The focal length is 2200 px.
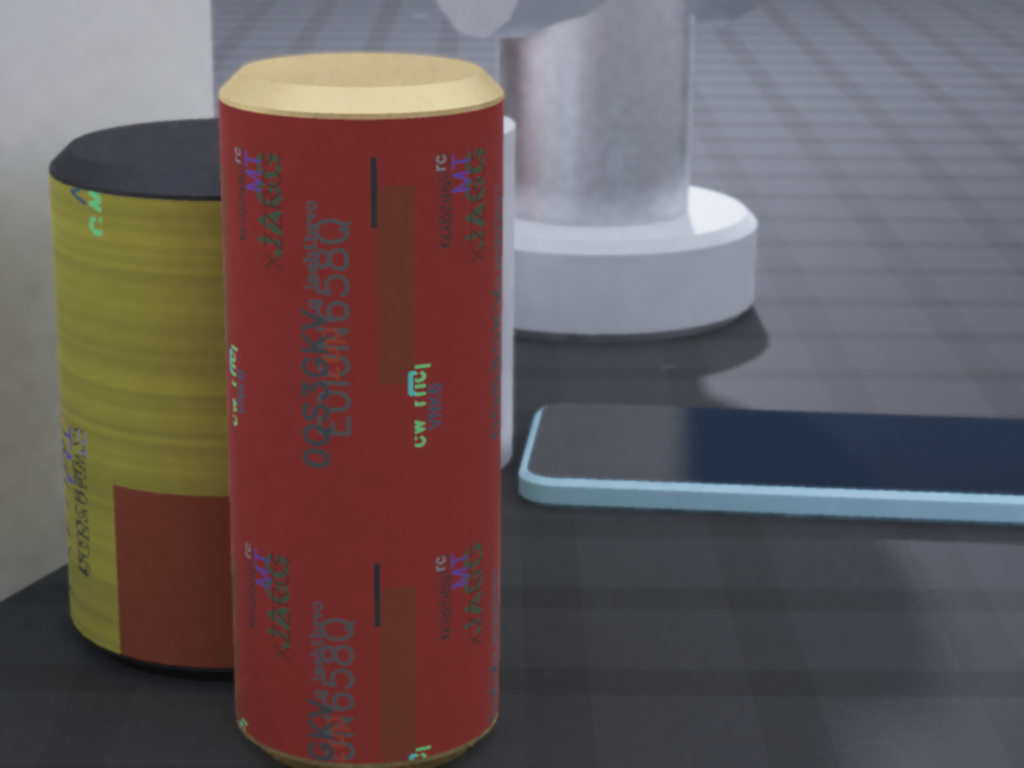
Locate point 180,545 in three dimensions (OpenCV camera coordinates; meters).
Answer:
(-0.069, 0.034, 0.456)

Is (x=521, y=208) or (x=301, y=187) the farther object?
(x=521, y=208)

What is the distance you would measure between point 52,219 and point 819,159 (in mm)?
656

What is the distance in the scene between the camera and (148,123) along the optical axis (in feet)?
1.614

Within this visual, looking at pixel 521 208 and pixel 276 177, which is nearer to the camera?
pixel 276 177

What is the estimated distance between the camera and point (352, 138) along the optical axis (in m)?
0.386

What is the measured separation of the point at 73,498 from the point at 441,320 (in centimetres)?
11.4

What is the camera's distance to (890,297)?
0.800m

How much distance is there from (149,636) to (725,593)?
5.46 inches

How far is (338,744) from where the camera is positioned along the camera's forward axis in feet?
1.374

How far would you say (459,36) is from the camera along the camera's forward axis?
59.00 inches

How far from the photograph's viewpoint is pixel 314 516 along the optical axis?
16.02 inches

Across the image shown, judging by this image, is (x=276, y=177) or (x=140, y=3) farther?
(x=140, y=3)

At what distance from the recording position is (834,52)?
143.9cm

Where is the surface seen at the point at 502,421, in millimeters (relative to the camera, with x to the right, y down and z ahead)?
(-3, 10, 604)

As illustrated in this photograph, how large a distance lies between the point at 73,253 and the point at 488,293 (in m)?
0.096

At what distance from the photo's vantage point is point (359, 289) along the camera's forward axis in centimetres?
39.4

